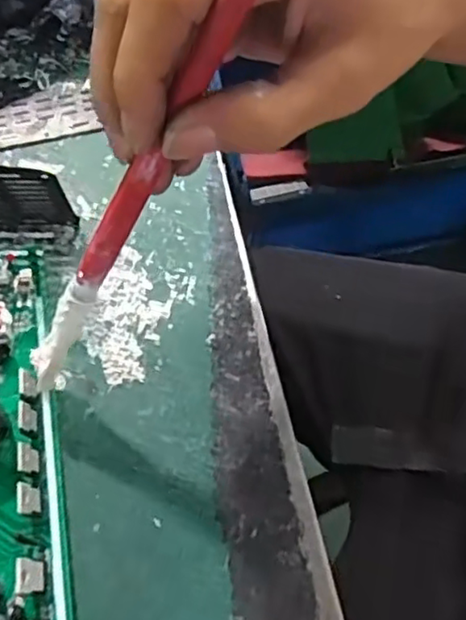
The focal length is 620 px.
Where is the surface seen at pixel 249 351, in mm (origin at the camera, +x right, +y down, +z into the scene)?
(8, 16, 301)

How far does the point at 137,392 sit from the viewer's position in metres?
0.289

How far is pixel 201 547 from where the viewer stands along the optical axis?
0.269 m

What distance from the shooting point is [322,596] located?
0.872 ft

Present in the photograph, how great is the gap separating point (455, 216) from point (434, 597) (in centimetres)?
79.5

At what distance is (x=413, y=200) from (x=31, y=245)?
0.826 metres

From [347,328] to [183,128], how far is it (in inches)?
13.55

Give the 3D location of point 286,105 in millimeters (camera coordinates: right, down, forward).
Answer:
(15, -59, 169)

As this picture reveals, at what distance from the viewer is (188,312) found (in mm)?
306

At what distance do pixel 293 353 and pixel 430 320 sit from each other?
0.108 m

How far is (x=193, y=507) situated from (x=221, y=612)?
36 mm

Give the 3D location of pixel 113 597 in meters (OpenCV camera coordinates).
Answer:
(-0.044, 0.101, 0.260)

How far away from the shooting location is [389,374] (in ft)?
1.582

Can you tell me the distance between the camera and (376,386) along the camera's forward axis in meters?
0.483

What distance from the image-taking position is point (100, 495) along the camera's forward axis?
0.895 ft

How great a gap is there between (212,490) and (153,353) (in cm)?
6.3

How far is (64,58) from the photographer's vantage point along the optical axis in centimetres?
36.9

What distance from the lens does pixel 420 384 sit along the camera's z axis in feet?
1.564
